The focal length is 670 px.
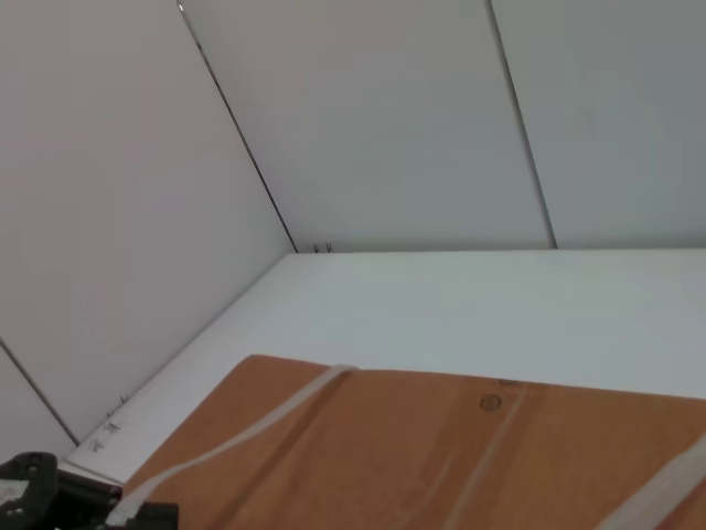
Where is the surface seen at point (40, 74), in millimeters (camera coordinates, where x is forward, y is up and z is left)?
(760, 216, 361)

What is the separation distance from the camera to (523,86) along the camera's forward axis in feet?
2.095

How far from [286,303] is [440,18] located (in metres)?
0.425

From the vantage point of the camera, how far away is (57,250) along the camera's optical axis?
793mm

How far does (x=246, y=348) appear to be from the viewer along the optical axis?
2.756ft

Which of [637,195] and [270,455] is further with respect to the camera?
[637,195]

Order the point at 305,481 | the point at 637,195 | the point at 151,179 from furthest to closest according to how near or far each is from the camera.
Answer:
the point at 151,179 > the point at 637,195 > the point at 305,481

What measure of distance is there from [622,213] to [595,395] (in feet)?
1.053

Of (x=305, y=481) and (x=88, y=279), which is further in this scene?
(x=88, y=279)

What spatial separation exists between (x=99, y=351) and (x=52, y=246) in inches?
5.72

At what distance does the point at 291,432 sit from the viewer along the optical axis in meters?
0.468

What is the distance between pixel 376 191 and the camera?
2.838 ft

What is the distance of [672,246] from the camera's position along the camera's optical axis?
0.652 m

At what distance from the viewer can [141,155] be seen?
2.840 feet

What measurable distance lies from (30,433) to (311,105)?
51.6 cm

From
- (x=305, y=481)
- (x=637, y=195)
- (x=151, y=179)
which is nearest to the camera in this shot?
(x=305, y=481)

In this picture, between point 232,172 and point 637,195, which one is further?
point 232,172

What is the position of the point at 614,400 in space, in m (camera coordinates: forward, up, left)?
(0.383, -0.076, -0.145)

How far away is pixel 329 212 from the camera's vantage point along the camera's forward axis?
96.0 cm

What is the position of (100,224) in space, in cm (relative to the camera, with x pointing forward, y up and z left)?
(83.1, 5.2, 32.0)

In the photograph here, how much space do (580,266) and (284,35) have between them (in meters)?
0.433

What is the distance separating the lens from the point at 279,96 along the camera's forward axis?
2.861ft

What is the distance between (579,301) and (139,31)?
2.053 feet
